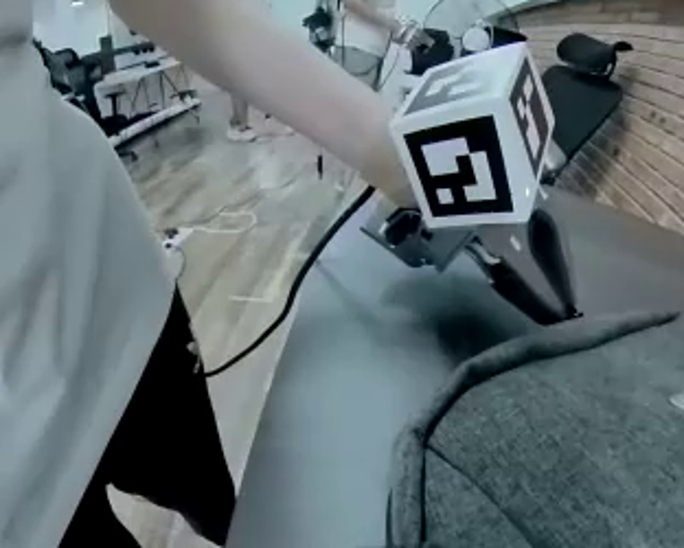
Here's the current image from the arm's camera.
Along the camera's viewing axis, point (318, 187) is 238.8cm out.
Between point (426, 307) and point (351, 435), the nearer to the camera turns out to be point (351, 435).
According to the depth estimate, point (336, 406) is 20.6cm from the camera.
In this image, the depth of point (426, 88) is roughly 17.9cm.
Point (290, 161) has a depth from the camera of 280.4cm.
